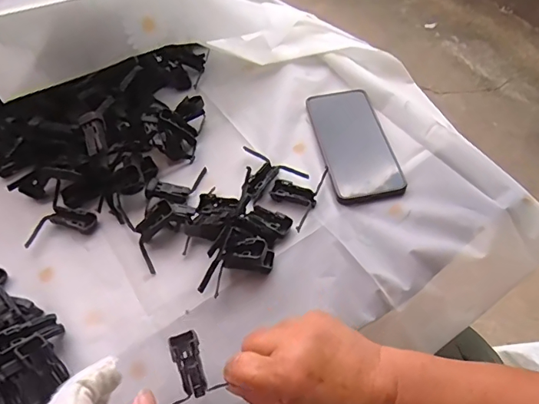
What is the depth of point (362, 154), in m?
0.497
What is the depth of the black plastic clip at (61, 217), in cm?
44.1
